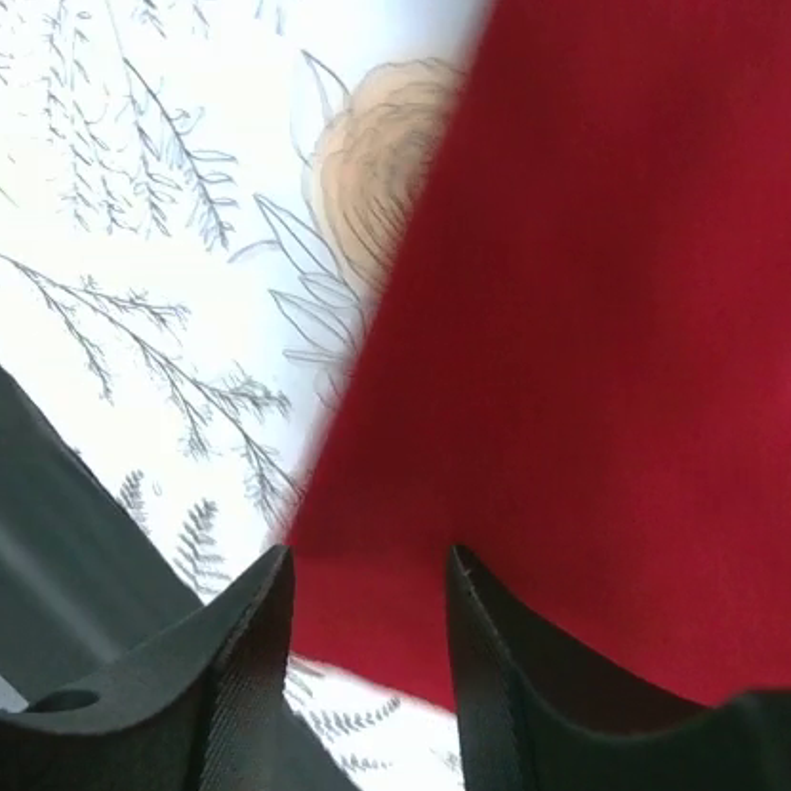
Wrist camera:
Input: tool tip to the red cloth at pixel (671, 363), distance please
Output: 7 cm.
